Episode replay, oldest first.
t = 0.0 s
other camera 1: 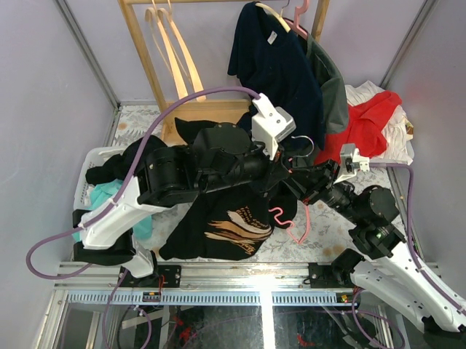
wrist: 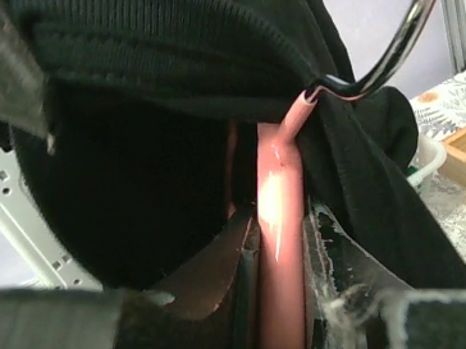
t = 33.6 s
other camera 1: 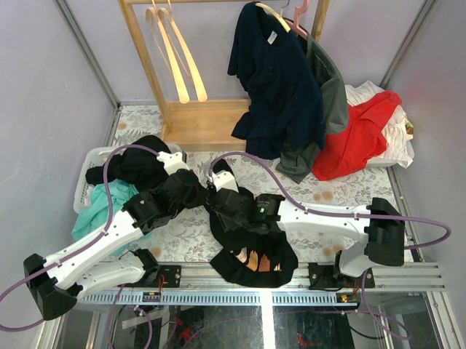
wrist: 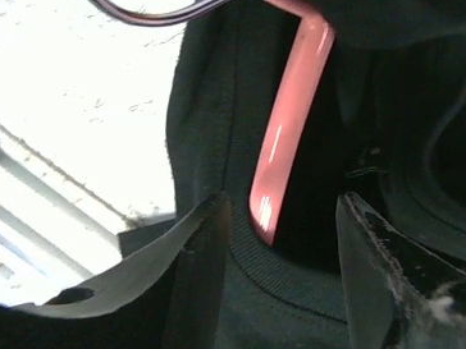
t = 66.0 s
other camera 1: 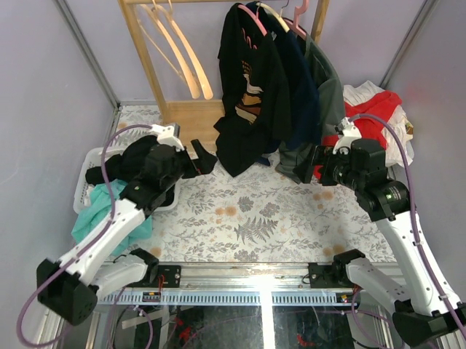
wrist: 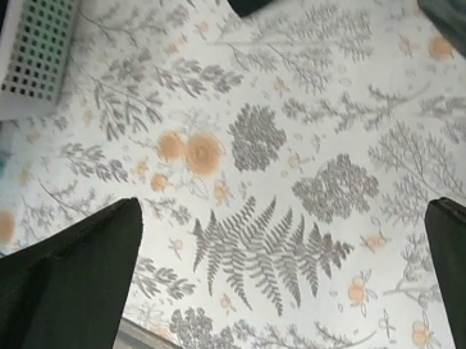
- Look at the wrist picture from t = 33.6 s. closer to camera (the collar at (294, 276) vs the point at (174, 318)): the point at (174, 318)
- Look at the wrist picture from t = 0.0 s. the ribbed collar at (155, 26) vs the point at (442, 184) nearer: the ribbed collar at (155, 26)
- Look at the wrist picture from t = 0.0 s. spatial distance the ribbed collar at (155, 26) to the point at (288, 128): 4.0 centimeters
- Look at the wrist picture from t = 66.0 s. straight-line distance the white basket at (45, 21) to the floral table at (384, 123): 36.8 centimeters
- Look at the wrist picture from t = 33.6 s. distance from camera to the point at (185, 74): 17.8 centimeters
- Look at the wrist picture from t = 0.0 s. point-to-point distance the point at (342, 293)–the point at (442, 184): 68.5 centimeters
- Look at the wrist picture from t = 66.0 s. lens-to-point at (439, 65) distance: 38.1 centimeters
